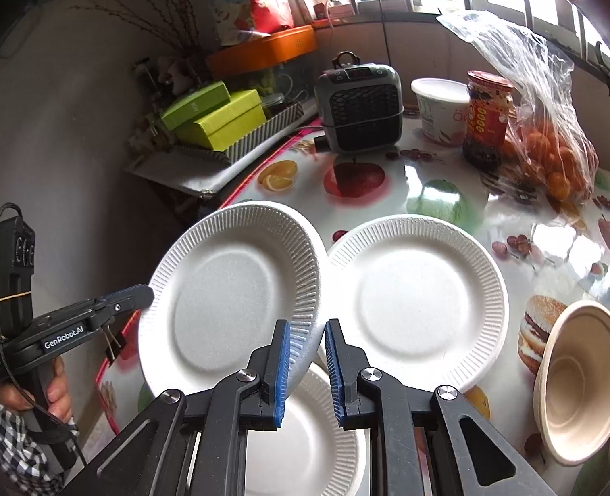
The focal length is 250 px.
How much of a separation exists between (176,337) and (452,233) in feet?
0.856

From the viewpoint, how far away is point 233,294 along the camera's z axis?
170 millimetres

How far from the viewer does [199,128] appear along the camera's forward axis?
425mm

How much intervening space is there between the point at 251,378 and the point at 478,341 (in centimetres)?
17.6

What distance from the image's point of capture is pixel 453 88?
278 mm

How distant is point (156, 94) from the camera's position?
698 millimetres

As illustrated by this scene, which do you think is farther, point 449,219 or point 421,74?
point 421,74

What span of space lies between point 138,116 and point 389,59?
94.0 cm

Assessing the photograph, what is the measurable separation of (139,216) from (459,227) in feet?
3.735

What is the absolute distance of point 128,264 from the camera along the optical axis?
931mm

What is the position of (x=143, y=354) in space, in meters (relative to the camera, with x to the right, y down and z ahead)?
(-0.129, 0.082, 0.153)

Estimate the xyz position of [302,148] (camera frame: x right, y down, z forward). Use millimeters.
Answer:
(-5, -172, 404)

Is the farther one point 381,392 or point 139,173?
point 139,173

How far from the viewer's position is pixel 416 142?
0.346m

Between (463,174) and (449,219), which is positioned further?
(463,174)

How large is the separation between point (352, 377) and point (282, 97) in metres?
0.579

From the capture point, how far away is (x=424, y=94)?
0.280 meters

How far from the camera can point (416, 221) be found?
0.227 m

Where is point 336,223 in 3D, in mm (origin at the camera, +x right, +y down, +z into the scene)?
(36, -28, 280)

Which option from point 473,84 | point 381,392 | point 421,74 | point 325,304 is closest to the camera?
point 381,392

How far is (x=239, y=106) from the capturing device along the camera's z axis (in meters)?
0.445

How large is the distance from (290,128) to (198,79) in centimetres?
45.7

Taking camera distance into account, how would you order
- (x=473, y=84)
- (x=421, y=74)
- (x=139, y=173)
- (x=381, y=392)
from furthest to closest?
(x=139, y=173)
(x=421, y=74)
(x=473, y=84)
(x=381, y=392)
